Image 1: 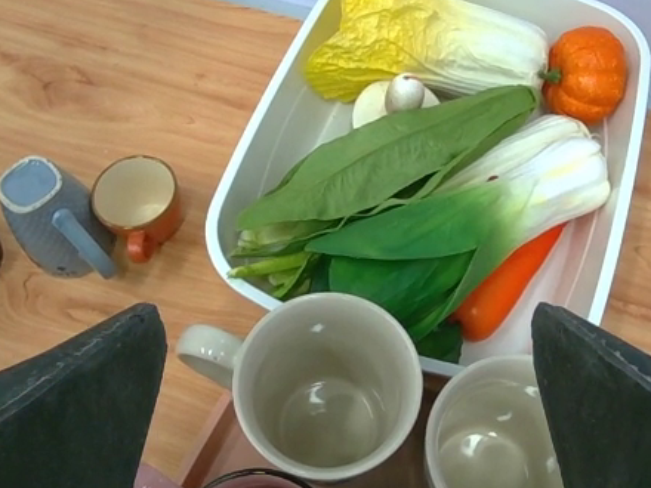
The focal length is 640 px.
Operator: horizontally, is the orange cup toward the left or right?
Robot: Left.
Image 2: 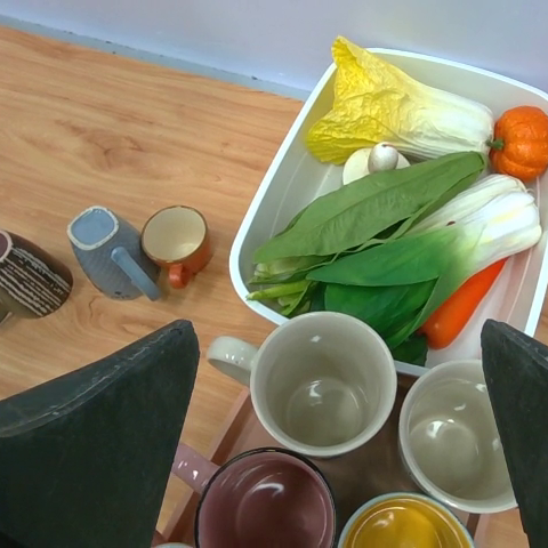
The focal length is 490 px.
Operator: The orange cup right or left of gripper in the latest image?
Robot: Left.
